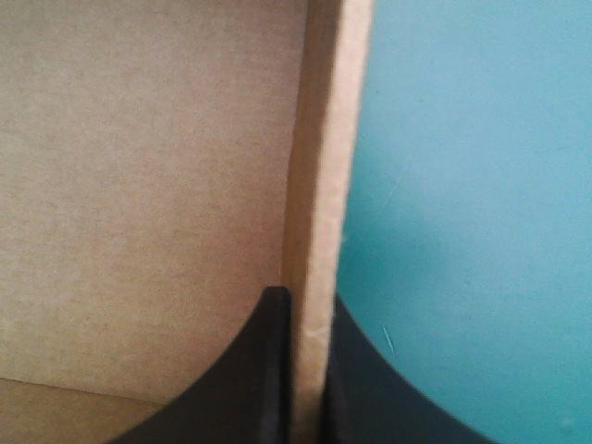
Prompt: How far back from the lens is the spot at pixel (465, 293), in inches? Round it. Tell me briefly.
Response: Depth: 7 inches.

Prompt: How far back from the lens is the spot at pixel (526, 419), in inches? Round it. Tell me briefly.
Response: Depth: 7 inches.

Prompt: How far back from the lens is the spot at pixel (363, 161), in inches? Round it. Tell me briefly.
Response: Depth: 7 inches.

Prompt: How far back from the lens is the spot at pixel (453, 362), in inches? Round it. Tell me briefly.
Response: Depth: 7 inches.

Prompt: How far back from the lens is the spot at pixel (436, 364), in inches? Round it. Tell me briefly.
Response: Depth: 7 inches.

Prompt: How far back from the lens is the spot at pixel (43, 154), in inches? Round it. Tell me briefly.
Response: Depth: 7 inches.

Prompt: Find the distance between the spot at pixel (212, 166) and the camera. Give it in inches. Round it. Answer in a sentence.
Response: The depth is 7 inches.

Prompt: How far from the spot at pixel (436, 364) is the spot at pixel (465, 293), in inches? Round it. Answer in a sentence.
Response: The distance is about 1 inch.

